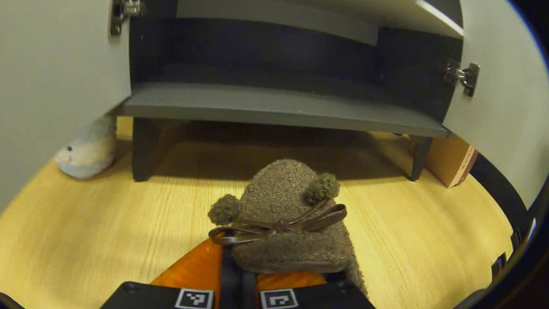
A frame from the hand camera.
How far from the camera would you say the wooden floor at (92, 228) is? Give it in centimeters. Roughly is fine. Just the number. 15
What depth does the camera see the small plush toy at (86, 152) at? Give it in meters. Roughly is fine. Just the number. 0.18
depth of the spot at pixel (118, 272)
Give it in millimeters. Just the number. 127
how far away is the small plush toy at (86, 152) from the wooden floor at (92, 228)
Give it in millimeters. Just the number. 106
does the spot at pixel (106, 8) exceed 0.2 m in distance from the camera no
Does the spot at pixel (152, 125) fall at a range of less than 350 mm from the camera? yes
